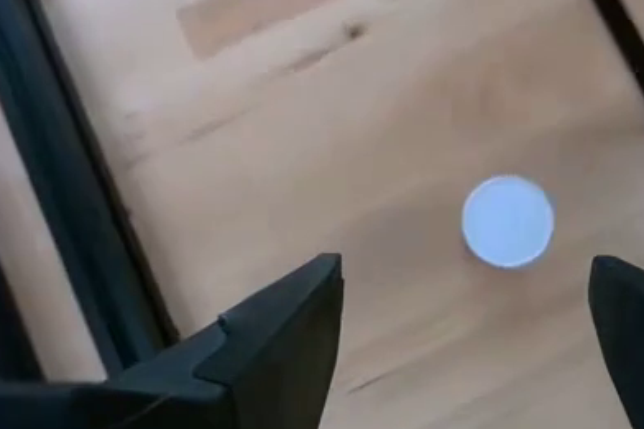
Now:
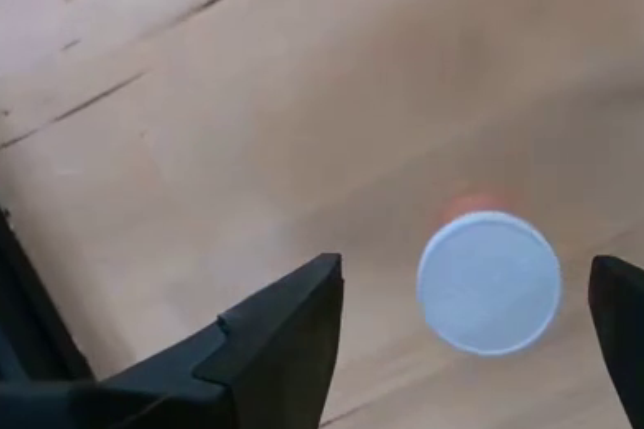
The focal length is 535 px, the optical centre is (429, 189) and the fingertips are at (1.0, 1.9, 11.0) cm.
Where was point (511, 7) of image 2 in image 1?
[511, 74]
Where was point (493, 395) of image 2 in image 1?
[504, 358]
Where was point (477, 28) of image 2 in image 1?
[487, 87]
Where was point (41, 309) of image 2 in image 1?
[150, 284]
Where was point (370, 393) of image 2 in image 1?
[405, 356]
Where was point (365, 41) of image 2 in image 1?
[409, 94]
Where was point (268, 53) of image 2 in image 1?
[340, 100]
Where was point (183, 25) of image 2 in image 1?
[280, 80]
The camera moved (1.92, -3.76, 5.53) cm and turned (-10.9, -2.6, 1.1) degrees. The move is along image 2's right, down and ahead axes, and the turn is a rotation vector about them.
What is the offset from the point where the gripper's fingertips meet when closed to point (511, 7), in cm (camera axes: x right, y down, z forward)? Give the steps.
Same point in image 1: (511, 74)
Lens distortion: small
With the camera's turn undone = (511, 74) rotated by (10.9, 2.6, -1.1) degrees = (539, -42)
Parallax in y = -42 - 7 = -49 px
Pixels from centre = -42 - 189 = -231 px
Depth = (focal length * move down - pixels from centre * move ahead) / parallax = (535 * (-3.76) - (-231) * 5.53) / (-49) = (-2011.6 - (-1277.43)) / (-49) = -734.17 / (-49) = 15.0 cm
Right of the camera = (x - centre x) * depth / focal length = (511 - 429) * 15.0 / 535 = 2.3 cm
Down from the camera = (y - centre y) * depth / focal length = (7 - 189) * 15.0 / 535 = -5.1 cm
Offset = (right, down, depth) - fingertips = (2.3, -5.1, 15.0) - (1.0, 1.9, 11.0) = (1.3, -7.0, 4.0) cm
Would closing now pinch that exact spot? no
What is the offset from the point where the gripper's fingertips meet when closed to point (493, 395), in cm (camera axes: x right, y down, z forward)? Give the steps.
Same point in image 1: (504, 358)
Lens distortion: small
With the camera's turn undone = (504, 358) rotated by (10.9, 2.6, -1.1) degrees = (528, 250)
Parallax in y = 250 - 395 = -145 px
Pixels from centre = 250 - 189 = 61 px
Depth = (focal length * move down - pixels from centre * move ahead) / parallax = (535 * (-3.76) - 61 * 5.53) / (-145) = (-2011.6 - 337.33) / (-145) = -2348.93 / (-145) = 16.2 cm
Right of the camera = (x - centre x) * depth / focal length = (493 - 429) * 16.2 / 535 = 1.9 cm
Down from the camera = (y - centre y) * depth / focal length = (395 - 189) * 16.2 / 535 = 6.2 cm
Offset = (right, down, depth) - fingertips = (1.9, 6.2, 16.2) - (1.0, 1.9, 11.0) = (0.9, 4.3, 5.2) cm
Would closing now pinch that exact spot? no
